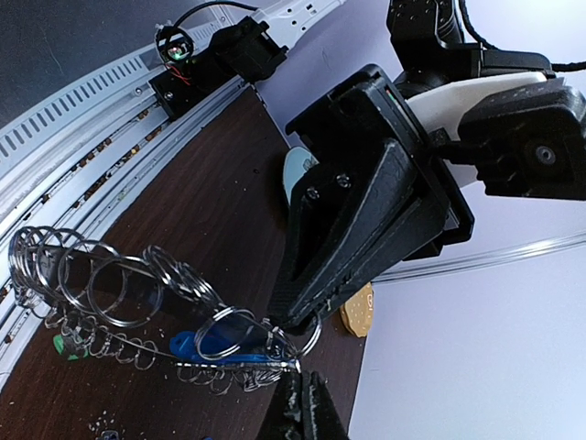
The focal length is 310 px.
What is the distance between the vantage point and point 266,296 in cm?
49.8

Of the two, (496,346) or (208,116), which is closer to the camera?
(208,116)

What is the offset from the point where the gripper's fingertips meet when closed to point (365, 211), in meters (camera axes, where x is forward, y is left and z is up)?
(0.016, -0.023, 0.057)

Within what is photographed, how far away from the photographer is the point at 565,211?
0.626 metres

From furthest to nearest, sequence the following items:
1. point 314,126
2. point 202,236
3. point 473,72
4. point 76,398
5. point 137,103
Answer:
point 202,236
point 137,103
point 76,398
point 473,72
point 314,126

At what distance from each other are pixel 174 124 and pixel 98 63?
0.140 meters

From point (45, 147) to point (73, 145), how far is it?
0.034 meters

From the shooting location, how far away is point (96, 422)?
21.9 centimetres

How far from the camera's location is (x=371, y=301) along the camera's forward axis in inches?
33.51

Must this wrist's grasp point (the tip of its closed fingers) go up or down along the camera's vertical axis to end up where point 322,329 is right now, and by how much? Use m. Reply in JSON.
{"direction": "down", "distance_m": 0.183}

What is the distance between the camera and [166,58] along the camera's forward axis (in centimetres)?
38.8

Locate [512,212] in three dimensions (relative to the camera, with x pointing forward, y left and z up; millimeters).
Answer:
(690, -571, 14)

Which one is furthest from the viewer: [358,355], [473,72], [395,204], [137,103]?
[358,355]

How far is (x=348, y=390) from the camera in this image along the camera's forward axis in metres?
0.676

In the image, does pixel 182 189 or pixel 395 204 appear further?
pixel 182 189

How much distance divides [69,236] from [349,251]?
0.934ft

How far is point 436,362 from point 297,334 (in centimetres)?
75.1

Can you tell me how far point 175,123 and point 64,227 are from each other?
0.712ft

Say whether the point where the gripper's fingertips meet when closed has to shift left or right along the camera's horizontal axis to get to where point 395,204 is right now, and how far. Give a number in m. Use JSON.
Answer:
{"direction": "right", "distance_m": 0.035}

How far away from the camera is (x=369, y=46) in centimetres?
54.1

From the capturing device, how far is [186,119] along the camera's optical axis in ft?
1.380

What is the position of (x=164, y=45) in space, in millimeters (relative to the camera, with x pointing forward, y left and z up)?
(390, 199, 258)

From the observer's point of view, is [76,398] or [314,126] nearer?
[314,126]

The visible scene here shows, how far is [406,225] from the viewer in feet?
0.375

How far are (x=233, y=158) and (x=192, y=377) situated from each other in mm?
336

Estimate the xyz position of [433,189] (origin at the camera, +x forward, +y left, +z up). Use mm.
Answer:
(120, -57, 12)

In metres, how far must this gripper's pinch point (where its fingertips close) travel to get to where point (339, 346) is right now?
0.641
